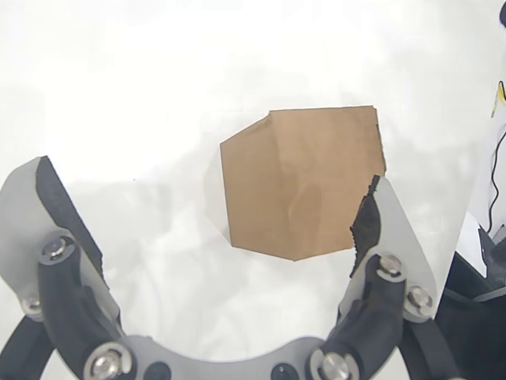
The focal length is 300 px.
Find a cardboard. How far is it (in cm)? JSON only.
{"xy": [299, 172], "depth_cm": 16.3}
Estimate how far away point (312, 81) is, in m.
0.280
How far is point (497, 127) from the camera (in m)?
1.361
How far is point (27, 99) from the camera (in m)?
0.188
